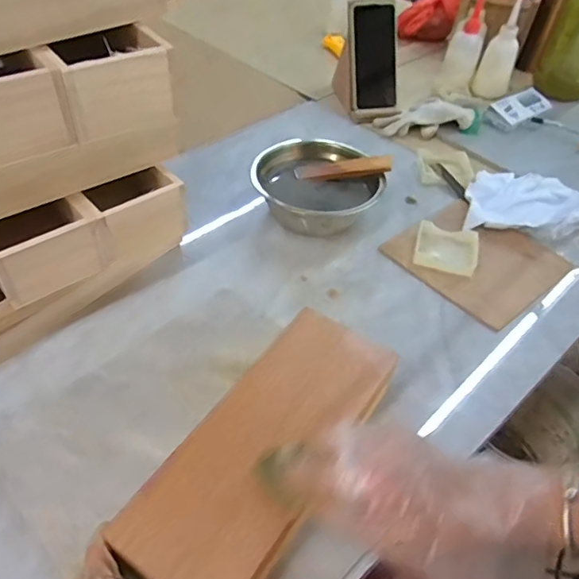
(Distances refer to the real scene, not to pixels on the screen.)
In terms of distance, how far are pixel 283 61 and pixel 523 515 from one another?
1133mm

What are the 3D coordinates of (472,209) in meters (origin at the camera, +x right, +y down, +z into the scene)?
(0.256, -0.111, 0.734)

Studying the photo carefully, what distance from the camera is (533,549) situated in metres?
0.285

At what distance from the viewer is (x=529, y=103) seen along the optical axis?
3.097 ft

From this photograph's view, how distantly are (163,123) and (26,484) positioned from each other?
34.9 centimetres

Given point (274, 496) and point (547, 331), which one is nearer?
point (274, 496)

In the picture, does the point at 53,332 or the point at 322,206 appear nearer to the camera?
the point at 53,332

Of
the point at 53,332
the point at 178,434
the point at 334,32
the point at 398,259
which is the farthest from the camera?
the point at 334,32

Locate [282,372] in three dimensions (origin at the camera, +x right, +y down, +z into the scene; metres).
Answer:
(-0.006, 0.071, 0.426)

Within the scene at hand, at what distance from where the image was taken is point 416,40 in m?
1.252

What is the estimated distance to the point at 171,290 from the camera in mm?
586

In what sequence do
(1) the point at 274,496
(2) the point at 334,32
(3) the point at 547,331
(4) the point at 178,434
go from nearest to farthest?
(1) the point at 274,496
(4) the point at 178,434
(3) the point at 547,331
(2) the point at 334,32

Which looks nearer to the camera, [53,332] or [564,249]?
[53,332]

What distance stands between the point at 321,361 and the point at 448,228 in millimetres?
371

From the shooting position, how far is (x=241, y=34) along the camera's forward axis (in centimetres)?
118.7

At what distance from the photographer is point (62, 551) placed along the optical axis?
36.5 centimetres

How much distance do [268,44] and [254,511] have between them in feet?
3.645

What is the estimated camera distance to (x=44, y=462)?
41.6 centimetres

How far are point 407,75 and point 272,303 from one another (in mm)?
711

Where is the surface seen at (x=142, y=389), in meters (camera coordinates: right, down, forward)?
(-0.145, 0.099, 0.478)

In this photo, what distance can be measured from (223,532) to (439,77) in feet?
3.216

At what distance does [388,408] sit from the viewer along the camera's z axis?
502mm

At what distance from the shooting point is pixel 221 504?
0.340 meters
